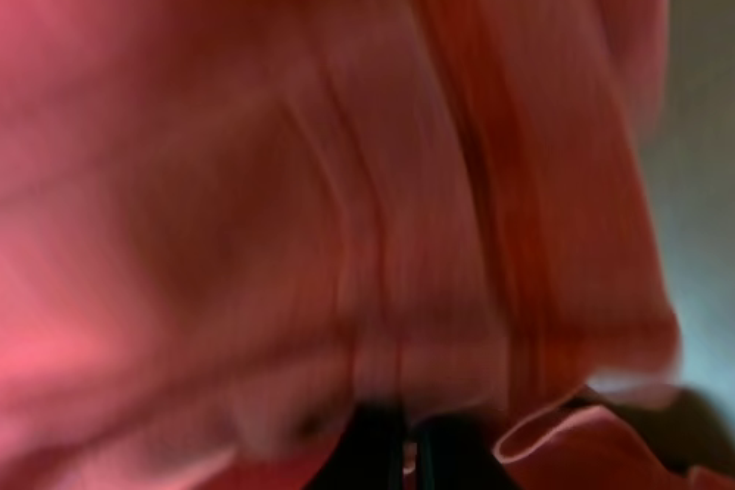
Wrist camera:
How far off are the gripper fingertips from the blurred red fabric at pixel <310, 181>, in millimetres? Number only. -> 47
